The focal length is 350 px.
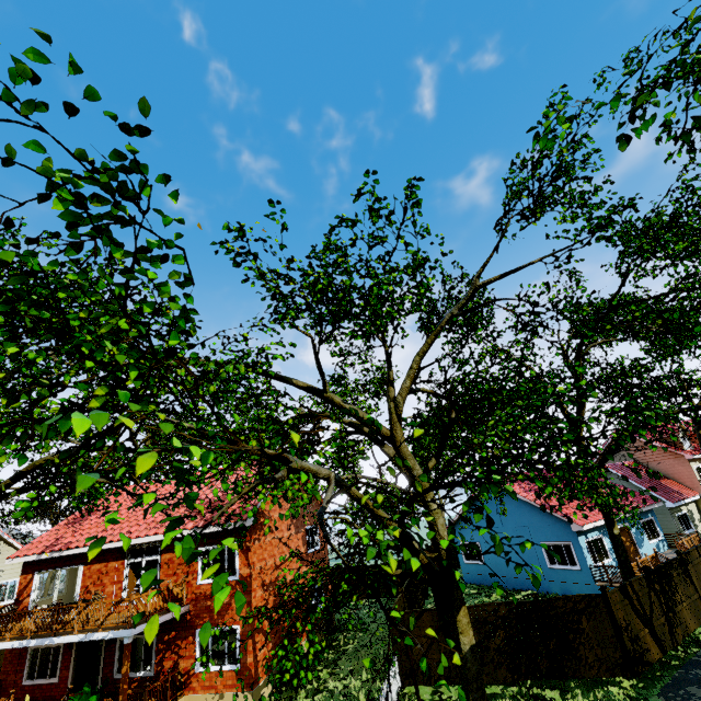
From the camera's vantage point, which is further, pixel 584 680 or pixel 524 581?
pixel 524 581

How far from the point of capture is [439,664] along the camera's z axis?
2400mm

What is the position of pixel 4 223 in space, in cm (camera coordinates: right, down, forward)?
(-284, -104, 288)

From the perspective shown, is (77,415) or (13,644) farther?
(13,644)

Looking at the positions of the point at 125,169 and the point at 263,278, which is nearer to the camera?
the point at 125,169

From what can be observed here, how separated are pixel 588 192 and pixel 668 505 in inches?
1151

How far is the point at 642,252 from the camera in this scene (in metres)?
9.75

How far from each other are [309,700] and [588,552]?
655 inches

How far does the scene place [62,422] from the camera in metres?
1.78

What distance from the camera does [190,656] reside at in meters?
14.4

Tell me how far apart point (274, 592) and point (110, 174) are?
739 inches

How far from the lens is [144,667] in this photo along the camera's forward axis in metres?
14.8

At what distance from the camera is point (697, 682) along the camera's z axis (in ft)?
36.8

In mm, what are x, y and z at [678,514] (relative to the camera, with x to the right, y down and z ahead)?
(25183, 12570, 26906)

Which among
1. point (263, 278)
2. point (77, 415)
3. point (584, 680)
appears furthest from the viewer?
point (584, 680)

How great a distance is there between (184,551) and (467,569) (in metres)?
30.4

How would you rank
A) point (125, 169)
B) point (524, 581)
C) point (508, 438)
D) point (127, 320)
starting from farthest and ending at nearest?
point (524, 581), point (508, 438), point (127, 320), point (125, 169)

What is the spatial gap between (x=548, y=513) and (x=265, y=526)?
17.1m

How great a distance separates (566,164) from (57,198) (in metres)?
10.8

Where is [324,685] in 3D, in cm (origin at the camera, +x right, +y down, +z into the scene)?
(-108, 1398, 1464)

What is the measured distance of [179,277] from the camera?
3.08 m

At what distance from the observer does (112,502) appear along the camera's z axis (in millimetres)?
21250

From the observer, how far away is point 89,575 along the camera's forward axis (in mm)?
16844
